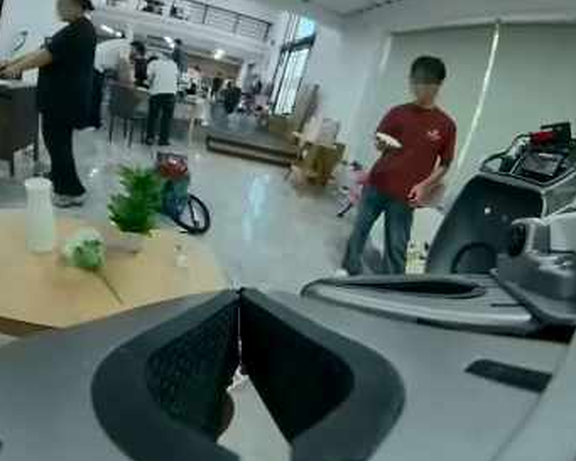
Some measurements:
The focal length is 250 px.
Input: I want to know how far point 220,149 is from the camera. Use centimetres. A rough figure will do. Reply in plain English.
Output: The depth at point 220,149 is 390 centimetres.
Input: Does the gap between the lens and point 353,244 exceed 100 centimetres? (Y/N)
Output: Y
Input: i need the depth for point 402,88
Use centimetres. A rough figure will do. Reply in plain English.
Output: The distance from the camera to point 402,88 is 313 centimetres.
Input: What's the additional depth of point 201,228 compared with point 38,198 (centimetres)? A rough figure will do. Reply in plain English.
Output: Point 201,228 is farther from the camera than point 38,198 by 136 centimetres.
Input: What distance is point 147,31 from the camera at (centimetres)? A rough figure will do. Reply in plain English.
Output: The camera is separated from point 147,31 by 389 centimetres.
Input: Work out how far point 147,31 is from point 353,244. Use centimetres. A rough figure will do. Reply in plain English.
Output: distance from point 147,31 to point 353,244 is roughly 592 centimetres
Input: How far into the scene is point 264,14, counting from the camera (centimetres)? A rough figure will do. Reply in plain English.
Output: The z-distance from the camera to point 264,14 is 422 centimetres.
